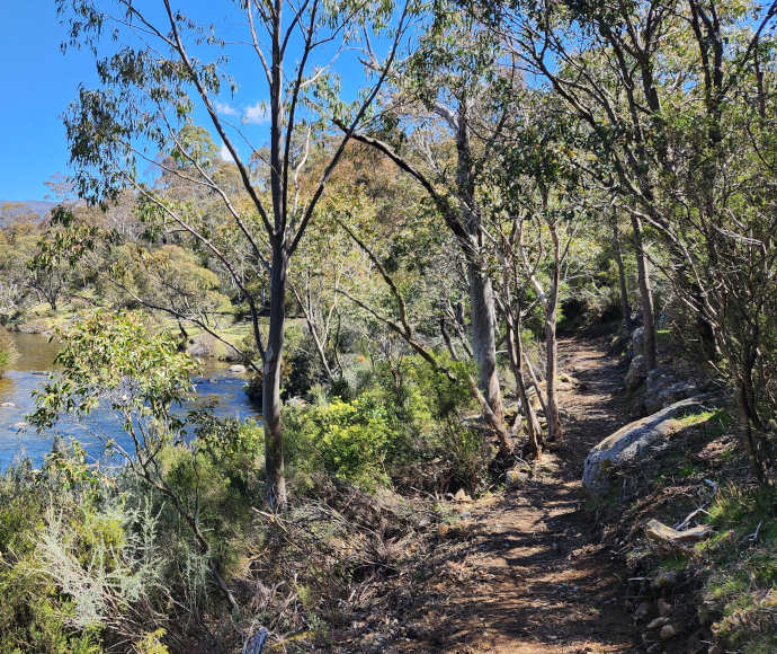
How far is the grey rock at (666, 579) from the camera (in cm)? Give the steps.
Opposite edges: (650, 583), (678, 574)
Actual span ~ 21.7 cm
Span in the image = sqrt((678 - 650)**2 + (583 - 574)**2) = 29 px
Focal length ~ 510 px
Depth = focal length * actual span / span in the image = 510 * 21.7 / 29 = 381.6 cm
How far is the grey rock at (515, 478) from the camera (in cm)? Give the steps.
Opposite edges: (505, 478), (529, 478)
Actual span ~ 38.4 cm
Span in the image = 529 - 505 = 24 px
Depth = focal length * actual span / span in the image = 510 * 38.4 / 24 = 816.0 cm
